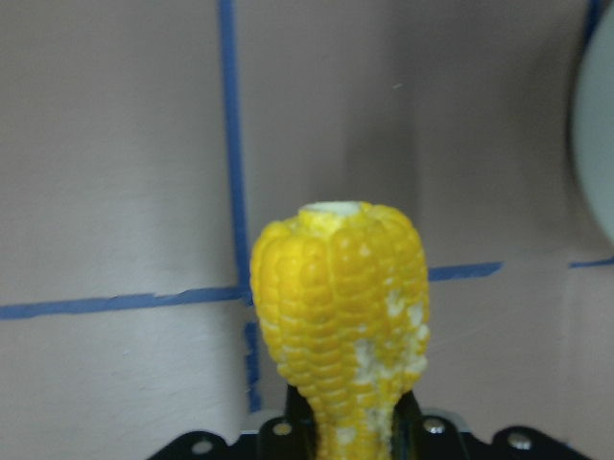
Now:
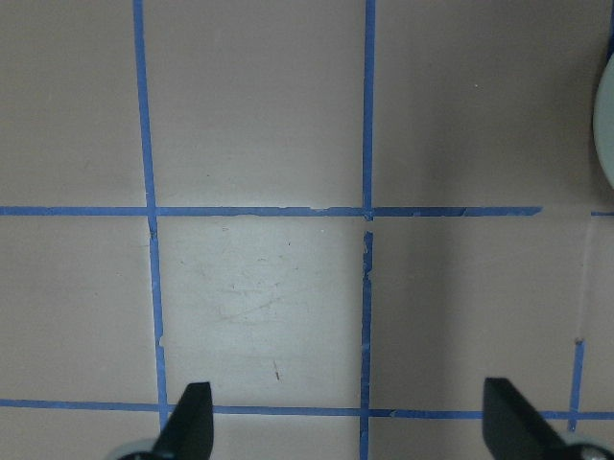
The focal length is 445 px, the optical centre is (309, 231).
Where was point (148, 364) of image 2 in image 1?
out of view
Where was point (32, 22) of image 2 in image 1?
out of view
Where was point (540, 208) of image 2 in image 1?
[499, 264]
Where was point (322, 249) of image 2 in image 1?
[183, 355]
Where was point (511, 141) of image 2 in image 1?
[451, 170]
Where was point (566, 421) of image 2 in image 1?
out of view
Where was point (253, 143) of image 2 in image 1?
[48, 200]
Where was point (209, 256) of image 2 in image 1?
[0, 383]
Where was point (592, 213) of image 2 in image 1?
[570, 265]
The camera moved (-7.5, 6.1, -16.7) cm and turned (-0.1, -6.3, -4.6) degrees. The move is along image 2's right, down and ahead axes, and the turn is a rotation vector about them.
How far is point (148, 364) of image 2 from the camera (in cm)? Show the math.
Same point in image 1: out of view, so can't triangulate
Depth ≈ 52.2 cm
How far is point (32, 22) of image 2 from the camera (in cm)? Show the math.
Same point in image 1: out of view, so can't triangulate
Depth ≈ 46.1 cm
